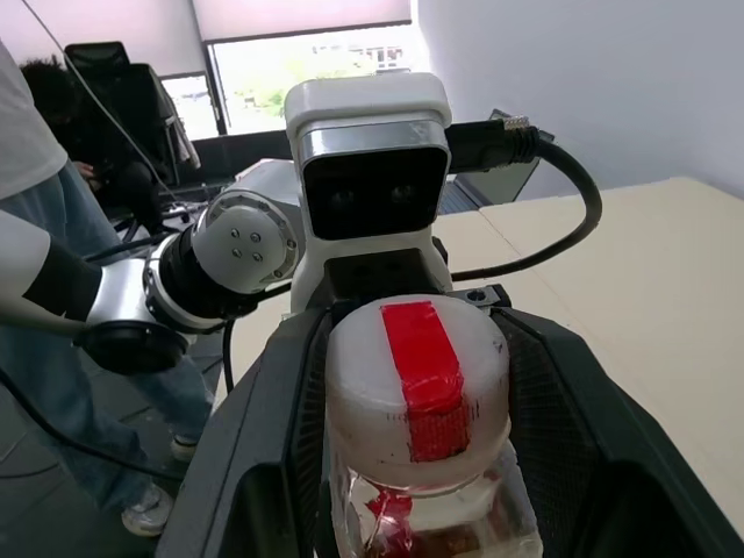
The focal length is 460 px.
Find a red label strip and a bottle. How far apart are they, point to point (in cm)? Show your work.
Red label strip: at (424, 357), depth ≈ 8.4 cm
Bottle: at (427, 483), depth ≈ 8.5 cm
Offset in the image plane ≈ 2.3 cm
Depth offset = 8.5 - 8.4 = 0.1 cm
Total distance = sqrt(offset in the image plane^2 + depth offset^2) = sqrt(2.3^2 + 0.1^2) = 2.3 cm
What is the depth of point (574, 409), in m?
0.065
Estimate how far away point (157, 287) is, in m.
0.289
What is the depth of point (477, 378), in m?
0.081
